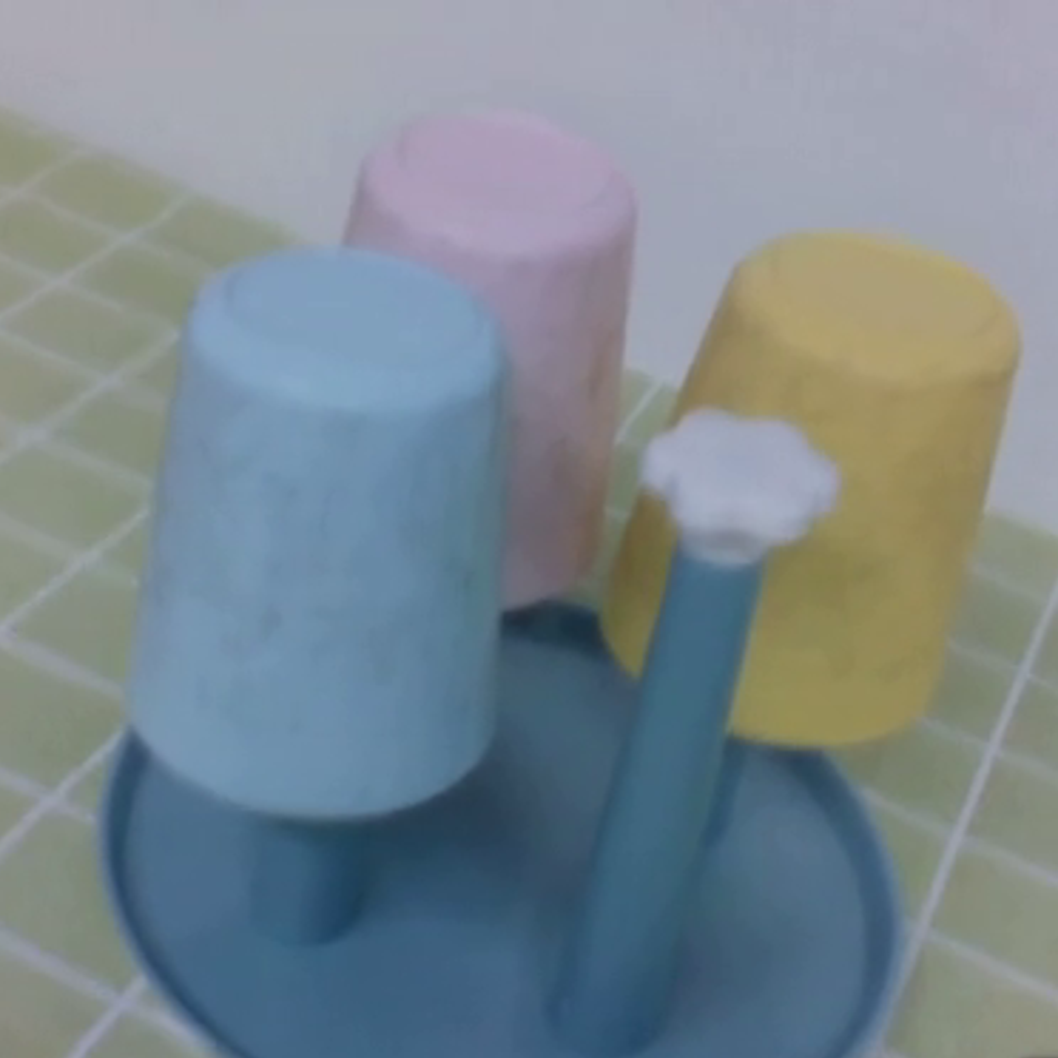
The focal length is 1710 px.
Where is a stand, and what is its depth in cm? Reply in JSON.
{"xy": [391, 1050], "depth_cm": 36.9}
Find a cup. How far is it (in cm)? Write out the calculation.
Pixel: (317, 527)
Opposite edges: (302, 817), (345, 250)
Size in the image = √((345 - 302)² + (817 - 250)²) = 569 px
Real size ≈ 10.7 cm
Depth = focal length × real size / size in the image = 1710 × 10.7 / 569 = 32.2 cm
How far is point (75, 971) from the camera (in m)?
0.376
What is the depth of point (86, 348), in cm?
56.3
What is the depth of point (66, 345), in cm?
56.3
